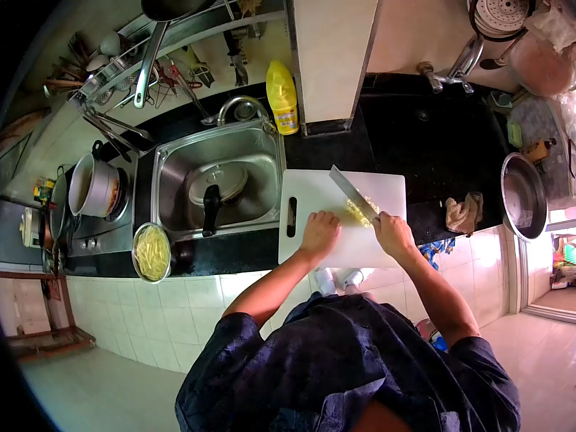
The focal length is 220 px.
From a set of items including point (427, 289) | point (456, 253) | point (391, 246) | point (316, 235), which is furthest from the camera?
point (456, 253)

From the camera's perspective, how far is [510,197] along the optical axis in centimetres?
46.9

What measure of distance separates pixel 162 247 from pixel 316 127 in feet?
1.96

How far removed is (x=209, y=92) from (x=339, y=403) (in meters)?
0.85

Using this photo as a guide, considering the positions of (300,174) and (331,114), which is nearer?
(331,114)

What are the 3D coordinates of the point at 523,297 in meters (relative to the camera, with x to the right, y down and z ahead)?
(1.659, 0.614, 0.799)

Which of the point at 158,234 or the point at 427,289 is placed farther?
the point at 158,234

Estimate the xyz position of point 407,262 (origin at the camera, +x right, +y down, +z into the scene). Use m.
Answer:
(0.235, 0.094, 0.386)

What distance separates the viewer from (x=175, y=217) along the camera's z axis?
821 mm

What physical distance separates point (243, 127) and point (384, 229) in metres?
0.54

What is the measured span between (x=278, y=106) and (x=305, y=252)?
0.36m

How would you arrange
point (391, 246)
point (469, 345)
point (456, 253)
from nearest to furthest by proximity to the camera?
point (469, 345) → point (391, 246) → point (456, 253)

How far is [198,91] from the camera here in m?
0.66

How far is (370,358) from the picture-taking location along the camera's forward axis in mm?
227

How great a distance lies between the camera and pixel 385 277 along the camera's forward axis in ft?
3.93

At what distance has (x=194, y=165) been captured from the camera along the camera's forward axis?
86.7 cm

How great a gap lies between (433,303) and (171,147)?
94.2cm

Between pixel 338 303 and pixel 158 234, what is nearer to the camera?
pixel 338 303

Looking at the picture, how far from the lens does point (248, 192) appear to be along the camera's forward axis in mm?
879

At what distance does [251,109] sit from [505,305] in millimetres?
2036

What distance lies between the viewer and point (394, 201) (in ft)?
1.88

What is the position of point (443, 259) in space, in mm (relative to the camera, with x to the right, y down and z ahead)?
(1001, 292, 1160)

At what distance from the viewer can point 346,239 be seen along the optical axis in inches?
46.32
